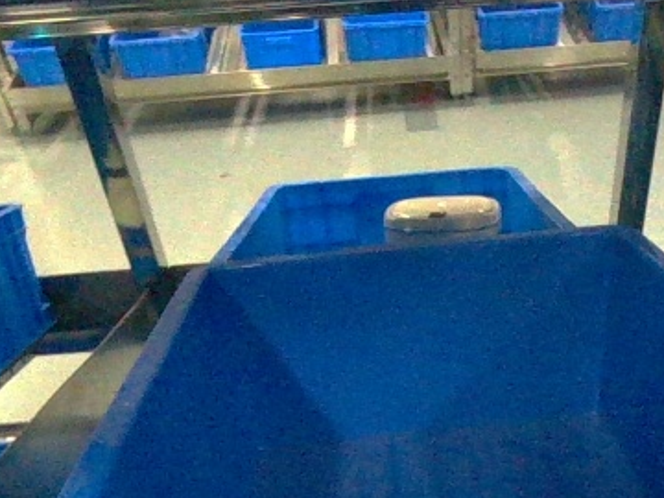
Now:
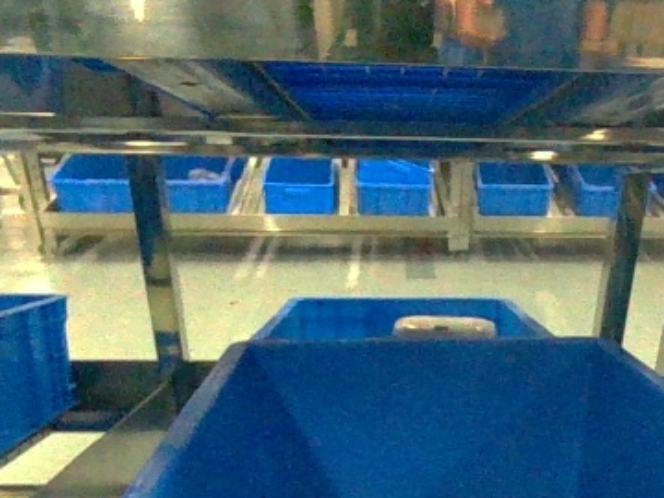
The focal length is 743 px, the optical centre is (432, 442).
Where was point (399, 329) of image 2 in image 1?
[390, 220]
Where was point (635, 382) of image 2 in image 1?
[662, 286]
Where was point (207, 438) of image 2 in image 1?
[158, 411]
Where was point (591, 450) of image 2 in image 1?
[613, 359]
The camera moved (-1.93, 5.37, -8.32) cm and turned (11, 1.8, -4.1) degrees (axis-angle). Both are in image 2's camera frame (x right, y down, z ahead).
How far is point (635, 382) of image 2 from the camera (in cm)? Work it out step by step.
Same point in image 1: (662, 286)
Lens distortion: small
Corrected for the turn = (662, 286) rotated by (-11, -1.8, 4.1) degrees = (638, 447)
Shift in y = 447 - 382 = 65 px
Pixels from centre = 447 - 442 = 5 px
Depth = (focal length * move down - pixels from centre * move ahead) / shift = (743 * 5.37 - 5 * (-8.32)) / 65 = (3989.91 - (-41.6)) / 65 = 4031.51 / 65 = 62.0 cm
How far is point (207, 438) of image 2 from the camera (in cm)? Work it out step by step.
Same point in image 1: (158, 411)
Lens distortion: small
Corrected for the turn = (158, 411) rotated by (-11, -1.8, 4.1) degrees = (127, 534)
Shift in y = 534 - 438 = 96 px
Pixels from centre = 534 - 442 = 92 px
Depth = (focal length * move down - pixels from centre * move ahead) / shift = (743 * 5.37 - 92 * (-8.32)) / 96 = (3989.91 - (-765.44)) / 96 = 4755.35 / 96 = 49.5 cm
